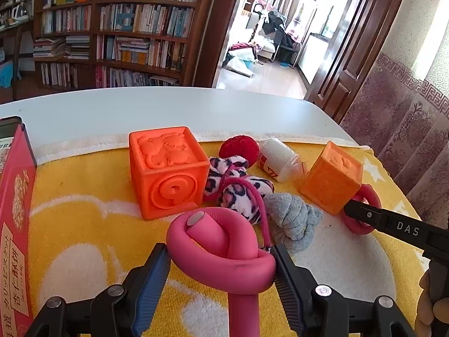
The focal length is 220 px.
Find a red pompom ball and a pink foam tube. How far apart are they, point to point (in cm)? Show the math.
Red pompom ball: pixel (243, 146), depth ≈ 22.7 cm
Pink foam tube: pixel (231, 264), depth ≈ 9.8 cm
Gap in the image plane ≈ 8.2 cm
Depth gap = 22.7 - 9.8 = 12.9 cm
Total distance = √(gap in the image plane² + depth gap²) = √(8.2² + 12.9²) = 15.3 cm
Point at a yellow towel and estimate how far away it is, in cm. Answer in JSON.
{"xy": [89, 235], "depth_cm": 15.1}
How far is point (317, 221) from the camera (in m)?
0.161
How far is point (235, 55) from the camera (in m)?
2.665
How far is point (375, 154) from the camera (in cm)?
68.7
